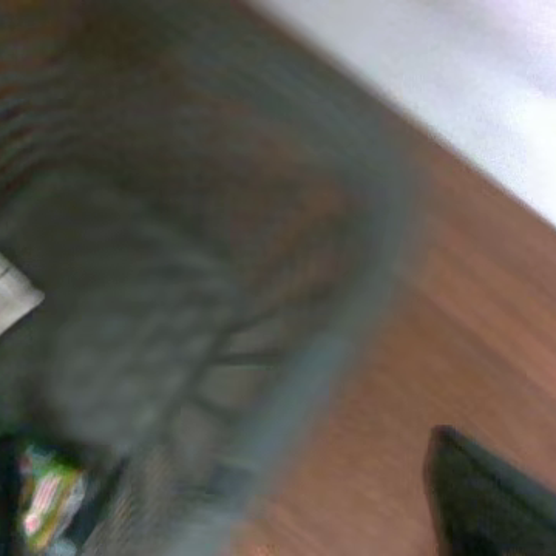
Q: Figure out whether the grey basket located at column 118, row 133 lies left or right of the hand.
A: left
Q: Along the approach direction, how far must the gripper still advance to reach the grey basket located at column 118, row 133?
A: 433 millimetres
